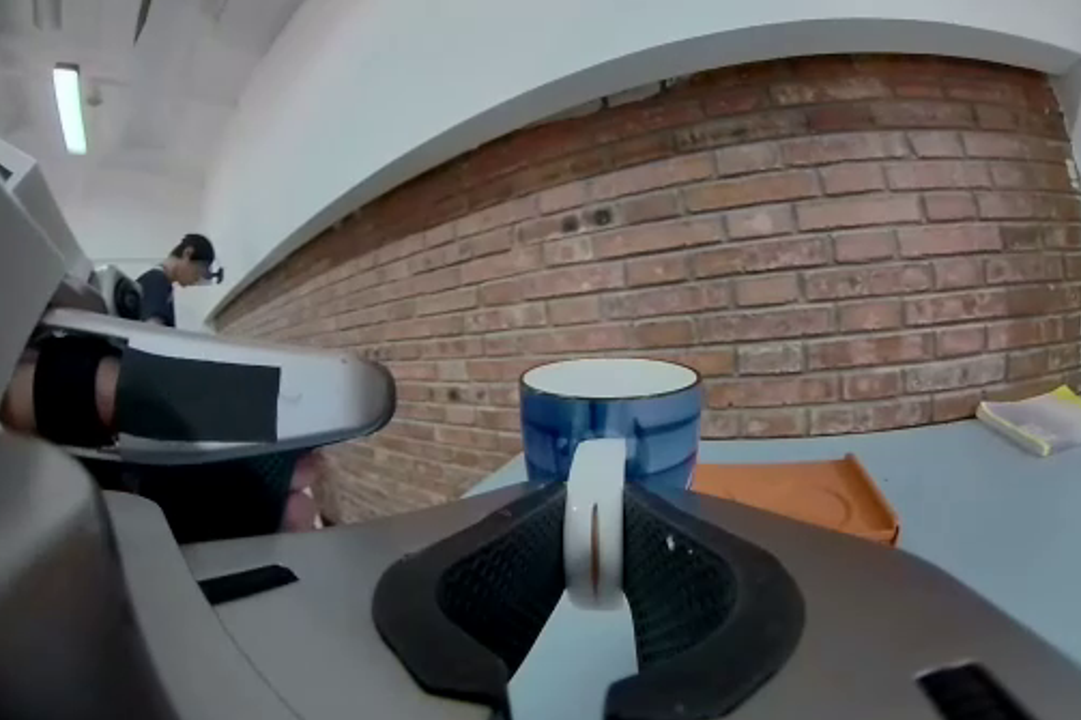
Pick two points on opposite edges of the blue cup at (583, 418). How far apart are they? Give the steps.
True size ≈ 7.0 cm
Opposite edges: (521, 416), (700, 424)
Apparent size = √((700 - 521)² + (424 - 416)²) = 179 px
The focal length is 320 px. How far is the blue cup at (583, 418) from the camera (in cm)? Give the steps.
Distance = focal length × true size / apparent size = 320 × 7.0 / 179 = 12.5 cm
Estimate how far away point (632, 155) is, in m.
0.569
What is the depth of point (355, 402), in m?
0.080
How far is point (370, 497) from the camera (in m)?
1.043
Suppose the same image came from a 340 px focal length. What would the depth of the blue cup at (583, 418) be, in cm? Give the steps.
Distance = focal length × true size / apparent size = 340 × 7.0 / 179 = 13.3 cm
